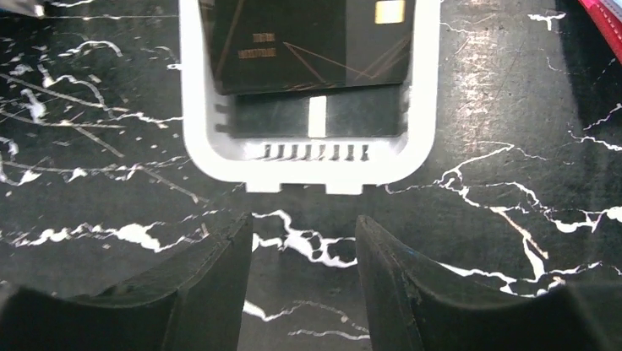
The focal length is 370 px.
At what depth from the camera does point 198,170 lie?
8.09 inches

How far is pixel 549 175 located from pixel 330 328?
0.14 m

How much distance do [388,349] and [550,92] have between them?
156 millimetres

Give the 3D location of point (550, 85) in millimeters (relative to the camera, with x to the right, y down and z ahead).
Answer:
(117, -44, 177)

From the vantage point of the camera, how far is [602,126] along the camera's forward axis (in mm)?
175

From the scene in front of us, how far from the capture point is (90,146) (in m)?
0.21

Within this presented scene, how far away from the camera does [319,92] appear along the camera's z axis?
0.19 metres

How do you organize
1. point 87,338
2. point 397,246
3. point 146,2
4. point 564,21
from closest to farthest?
point 87,338 → point 397,246 → point 564,21 → point 146,2

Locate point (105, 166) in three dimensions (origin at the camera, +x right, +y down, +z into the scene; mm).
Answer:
(-122, -5, 214)

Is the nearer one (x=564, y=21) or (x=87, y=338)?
(x=87, y=338)

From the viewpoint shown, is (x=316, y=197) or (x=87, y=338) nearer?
(x=87, y=338)

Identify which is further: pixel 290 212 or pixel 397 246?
pixel 290 212

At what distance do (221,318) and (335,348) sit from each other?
0.404 feet

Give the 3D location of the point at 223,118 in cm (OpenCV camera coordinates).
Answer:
(-4.2, -2.7, 17.6)

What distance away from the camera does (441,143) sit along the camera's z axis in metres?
0.19

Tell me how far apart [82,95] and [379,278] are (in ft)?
0.68

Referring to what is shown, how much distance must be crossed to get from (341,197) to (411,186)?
0.04 m

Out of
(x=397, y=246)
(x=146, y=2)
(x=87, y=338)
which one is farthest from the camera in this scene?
(x=146, y=2)

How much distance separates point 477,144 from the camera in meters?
0.18

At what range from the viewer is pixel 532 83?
0.586 feet

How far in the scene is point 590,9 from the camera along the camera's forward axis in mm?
159

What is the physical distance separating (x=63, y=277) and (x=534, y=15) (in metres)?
0.30

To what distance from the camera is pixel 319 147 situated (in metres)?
0.19
